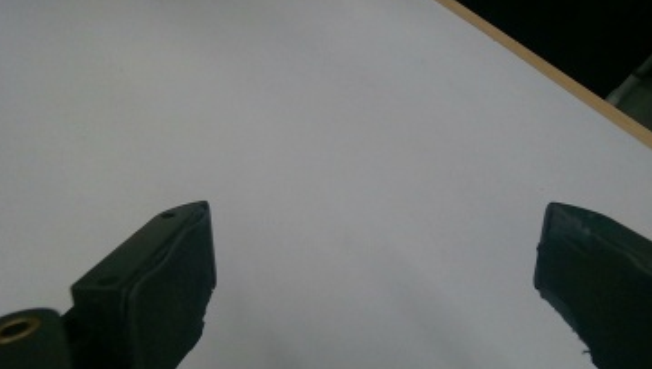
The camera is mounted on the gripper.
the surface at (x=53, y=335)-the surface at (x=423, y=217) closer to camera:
the surface at (x=53, y=335)
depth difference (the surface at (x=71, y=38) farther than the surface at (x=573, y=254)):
0.16m
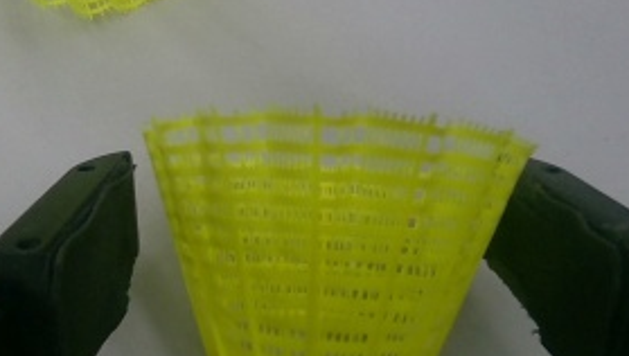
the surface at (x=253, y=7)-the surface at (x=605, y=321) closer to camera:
the surface at (x=605, y=321)
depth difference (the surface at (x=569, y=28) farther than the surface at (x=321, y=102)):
0.02m
